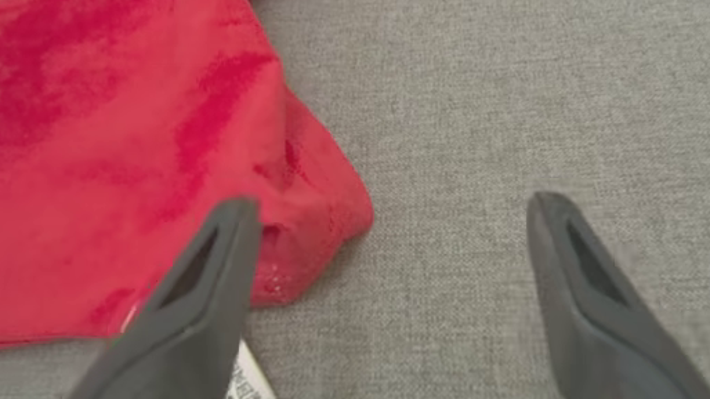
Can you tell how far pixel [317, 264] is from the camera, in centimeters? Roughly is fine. 16 cm
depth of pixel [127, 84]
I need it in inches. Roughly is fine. 8 in
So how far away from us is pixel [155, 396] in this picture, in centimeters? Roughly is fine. 8 cm
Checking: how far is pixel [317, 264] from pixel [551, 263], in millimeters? 77 mm
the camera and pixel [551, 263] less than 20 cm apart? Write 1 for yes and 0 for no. 1
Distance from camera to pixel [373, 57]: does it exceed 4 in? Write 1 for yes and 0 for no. 1
